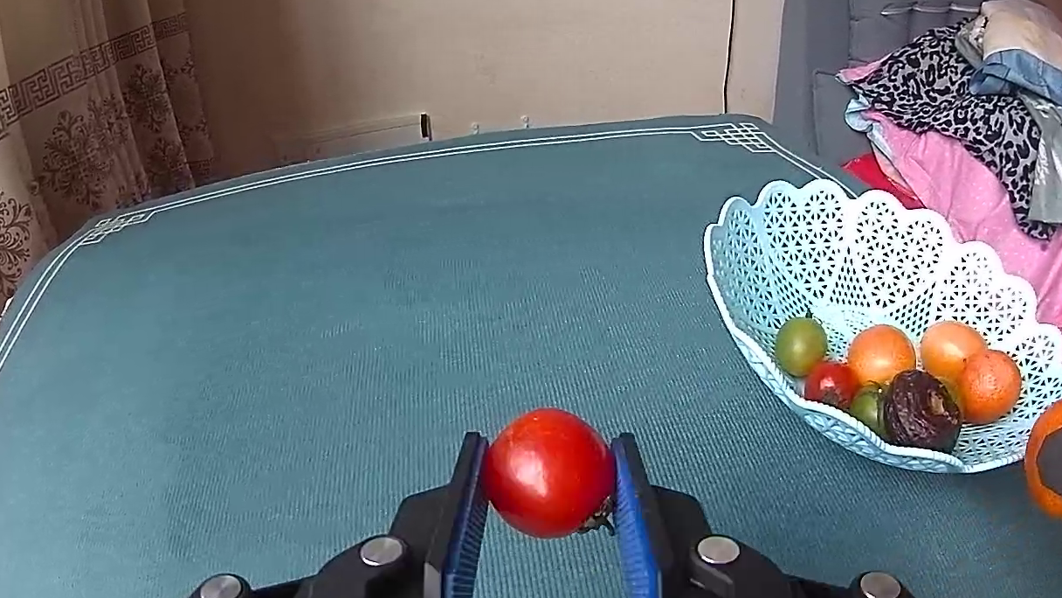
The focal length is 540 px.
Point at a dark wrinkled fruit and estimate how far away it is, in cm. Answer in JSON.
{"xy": [922, 415], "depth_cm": 17.3}
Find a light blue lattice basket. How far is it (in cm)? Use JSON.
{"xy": [824, 253], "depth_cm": 31.0}
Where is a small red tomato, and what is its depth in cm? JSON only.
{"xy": [548, 470], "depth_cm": 10.6}
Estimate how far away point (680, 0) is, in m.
1.328
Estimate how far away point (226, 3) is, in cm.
100.1
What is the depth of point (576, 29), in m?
1.321
